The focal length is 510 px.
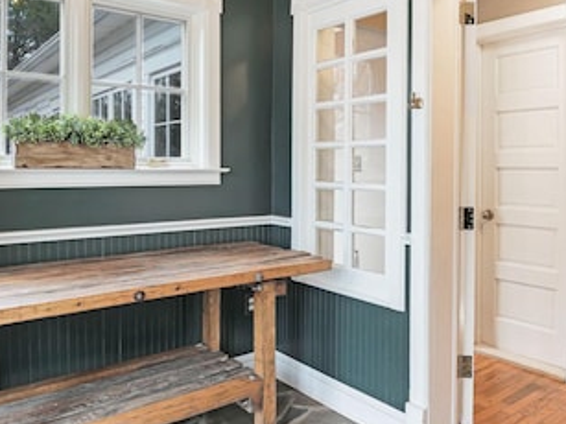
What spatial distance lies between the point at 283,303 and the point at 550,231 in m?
1.74

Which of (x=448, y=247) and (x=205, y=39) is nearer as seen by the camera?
(x=448, y=247)

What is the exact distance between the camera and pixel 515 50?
3.34 meters

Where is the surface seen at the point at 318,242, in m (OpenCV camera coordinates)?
(0.20, 0.17, 2.91)

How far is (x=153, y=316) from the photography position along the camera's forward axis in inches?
109

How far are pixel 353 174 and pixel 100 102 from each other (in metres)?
1.37

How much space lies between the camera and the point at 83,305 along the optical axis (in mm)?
1800

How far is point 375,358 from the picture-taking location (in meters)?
2.58

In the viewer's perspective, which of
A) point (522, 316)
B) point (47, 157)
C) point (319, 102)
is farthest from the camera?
point (522, 316)

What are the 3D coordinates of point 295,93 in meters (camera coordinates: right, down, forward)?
(0.07, -0.69, 2.94)

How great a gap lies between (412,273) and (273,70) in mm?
1527

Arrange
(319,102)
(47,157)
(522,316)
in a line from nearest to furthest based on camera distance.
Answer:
1. (47,157)
2. (319,102)
3. (522,316)

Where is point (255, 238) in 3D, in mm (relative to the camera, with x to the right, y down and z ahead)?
(-172, 159, 3178)

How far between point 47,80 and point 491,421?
282 cm

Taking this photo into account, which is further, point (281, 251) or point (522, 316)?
point (522, 316)

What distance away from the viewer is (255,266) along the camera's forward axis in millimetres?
2317

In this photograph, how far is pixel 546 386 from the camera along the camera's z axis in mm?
3119

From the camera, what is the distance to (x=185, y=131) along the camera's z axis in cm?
291

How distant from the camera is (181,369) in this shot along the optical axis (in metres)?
2.37

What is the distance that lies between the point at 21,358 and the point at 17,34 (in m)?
1.52

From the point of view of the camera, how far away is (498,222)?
3.53m

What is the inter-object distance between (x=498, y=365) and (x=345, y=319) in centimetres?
135

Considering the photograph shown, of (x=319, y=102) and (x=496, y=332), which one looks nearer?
(x=319, y=102)
